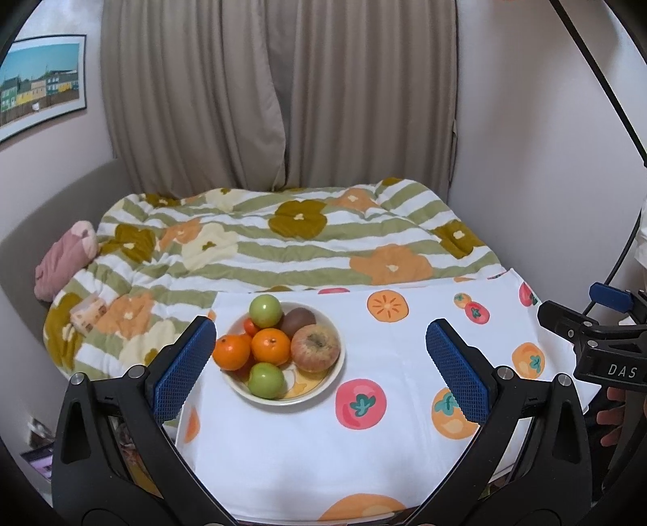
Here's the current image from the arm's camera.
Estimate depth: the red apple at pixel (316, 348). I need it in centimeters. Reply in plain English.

The red apple at pixel (316, 348) is at a depth of 32.4 cm.

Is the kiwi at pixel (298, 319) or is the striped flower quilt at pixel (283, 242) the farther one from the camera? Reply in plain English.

Comparing the kiwi at pixel (298, 319) with the striped flower quilt at pixel (283, 242), the object at greater depth is the striped flower quilt.

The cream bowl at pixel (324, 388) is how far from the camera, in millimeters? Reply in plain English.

The distance from the camera to the cream bowl at pixel (324, 388) is 300 mm.

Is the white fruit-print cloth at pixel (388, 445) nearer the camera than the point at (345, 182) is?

Yep

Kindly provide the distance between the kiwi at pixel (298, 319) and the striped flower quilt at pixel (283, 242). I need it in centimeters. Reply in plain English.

The actual distance between the kiwi at pixel (298, 319) and the striped flower quilt at pixel (283, 242) is close to 59.7 cm.

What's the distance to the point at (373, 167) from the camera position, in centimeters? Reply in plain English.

The camera sees the point at (373, 167) at a depth of 142.2 cm.

